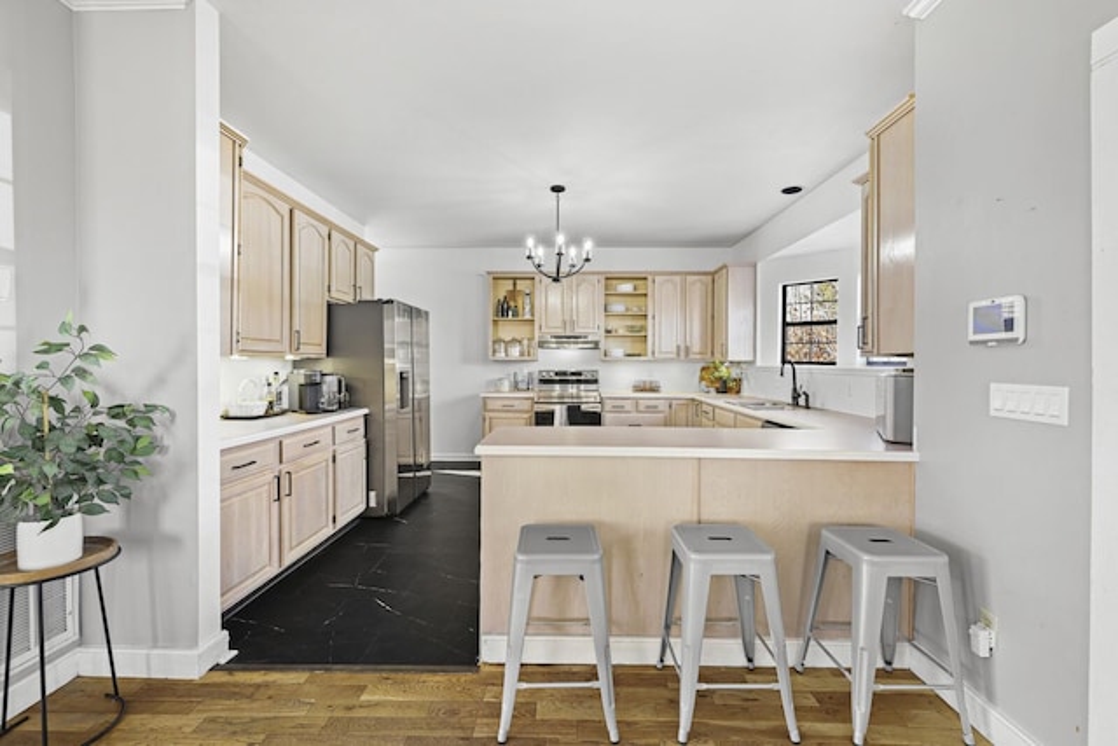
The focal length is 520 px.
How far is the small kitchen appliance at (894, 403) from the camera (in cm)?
236.1
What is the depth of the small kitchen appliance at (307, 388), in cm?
376.4
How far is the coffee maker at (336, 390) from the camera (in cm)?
390.4
